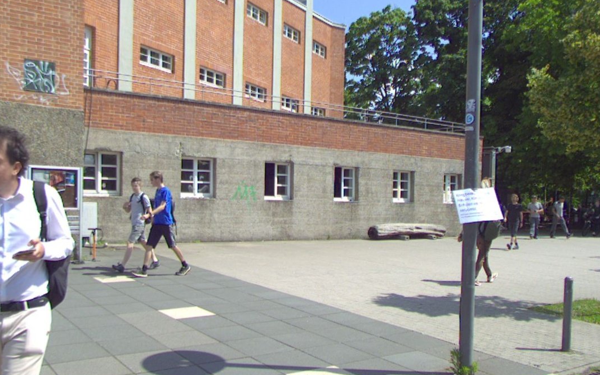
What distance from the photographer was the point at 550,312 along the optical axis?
8266 millimetres

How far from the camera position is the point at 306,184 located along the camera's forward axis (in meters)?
18.9

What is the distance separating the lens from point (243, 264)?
11764 mm

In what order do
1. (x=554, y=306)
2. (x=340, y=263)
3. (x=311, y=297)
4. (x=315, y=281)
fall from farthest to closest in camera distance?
(x=340, y=263) > (x=315, y=281) > (x=554, y=306) > (x=311, y=297)

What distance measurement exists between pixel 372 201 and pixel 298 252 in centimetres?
679

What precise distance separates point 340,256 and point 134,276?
6.02m

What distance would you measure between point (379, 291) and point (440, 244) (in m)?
10.8

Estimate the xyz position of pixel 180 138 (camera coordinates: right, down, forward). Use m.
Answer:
(-3.47, -1.38, 15.97)

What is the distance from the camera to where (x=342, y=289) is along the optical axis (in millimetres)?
9202

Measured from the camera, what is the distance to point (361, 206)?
20.4 meters

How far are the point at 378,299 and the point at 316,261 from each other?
439 cm

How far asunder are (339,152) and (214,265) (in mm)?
9348

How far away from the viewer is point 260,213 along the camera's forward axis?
58.1 feet

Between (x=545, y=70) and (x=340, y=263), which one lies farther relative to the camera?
(x=340, y=263)

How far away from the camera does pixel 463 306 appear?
838 cm

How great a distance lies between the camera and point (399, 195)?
21987 mm

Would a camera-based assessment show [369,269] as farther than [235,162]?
No

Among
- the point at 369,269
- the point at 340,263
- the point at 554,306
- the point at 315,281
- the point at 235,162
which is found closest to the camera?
the point at 554,306

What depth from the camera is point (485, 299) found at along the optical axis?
9021 mm

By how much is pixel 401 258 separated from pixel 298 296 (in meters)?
6.49

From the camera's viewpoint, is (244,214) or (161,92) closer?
(244,214)

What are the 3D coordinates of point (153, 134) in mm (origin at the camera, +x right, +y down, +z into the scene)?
(-4123, -1425, 15461)

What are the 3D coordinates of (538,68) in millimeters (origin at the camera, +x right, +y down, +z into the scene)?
(3589, -1728, 8971)
